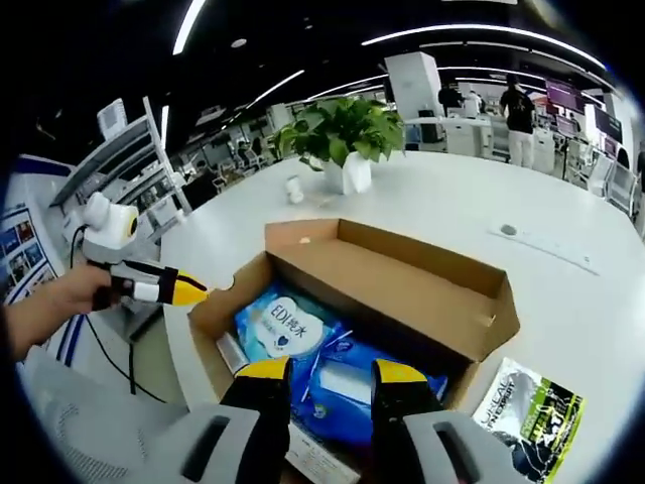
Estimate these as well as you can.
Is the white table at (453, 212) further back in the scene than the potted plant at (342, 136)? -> No
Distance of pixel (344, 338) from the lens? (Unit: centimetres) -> About 20.1 centimetres
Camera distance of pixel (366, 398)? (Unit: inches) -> About 5.4 inches
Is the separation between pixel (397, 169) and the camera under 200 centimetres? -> Yes
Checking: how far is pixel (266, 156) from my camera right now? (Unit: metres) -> About 4.794 metres
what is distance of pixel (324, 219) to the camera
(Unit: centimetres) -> About 36.8 centimetres
